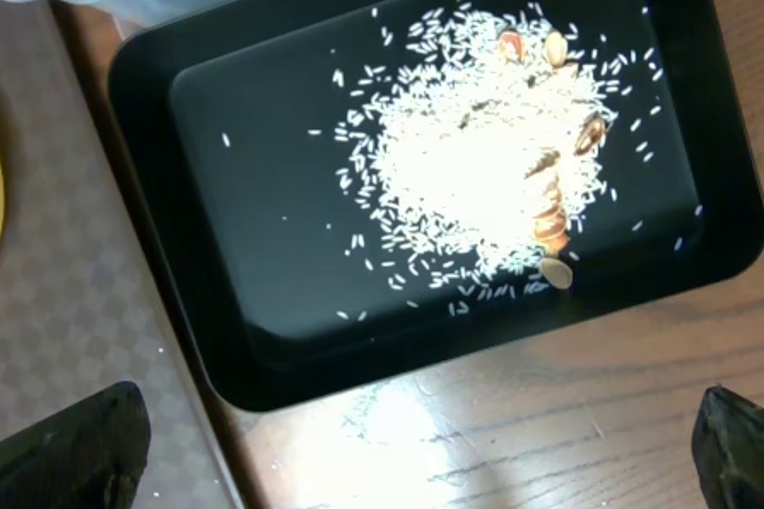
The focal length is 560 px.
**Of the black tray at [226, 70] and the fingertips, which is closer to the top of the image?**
the black tray at [226, 70]

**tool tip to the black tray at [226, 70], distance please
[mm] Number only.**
248

